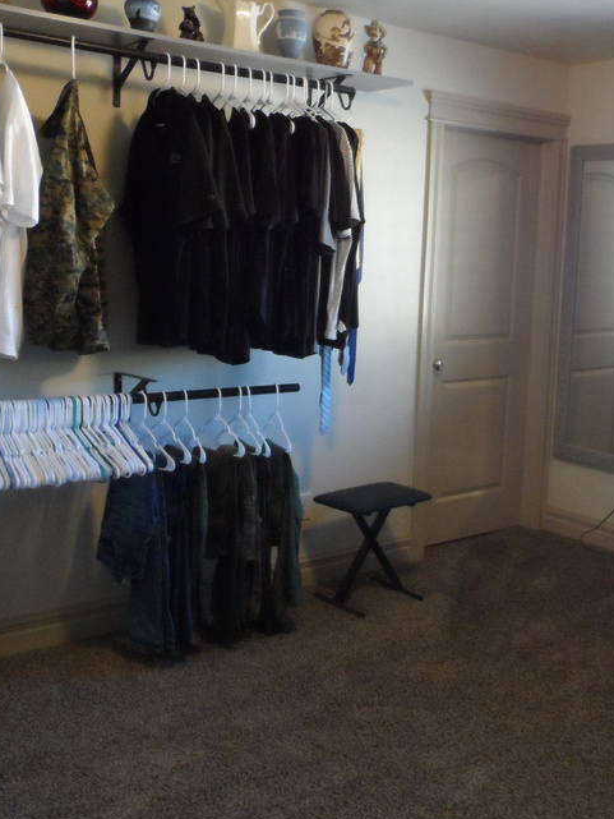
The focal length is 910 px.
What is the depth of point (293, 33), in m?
3.421
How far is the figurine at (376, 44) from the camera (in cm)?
369.5
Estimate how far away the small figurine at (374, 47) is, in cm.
369.5
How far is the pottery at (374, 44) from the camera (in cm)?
369.5
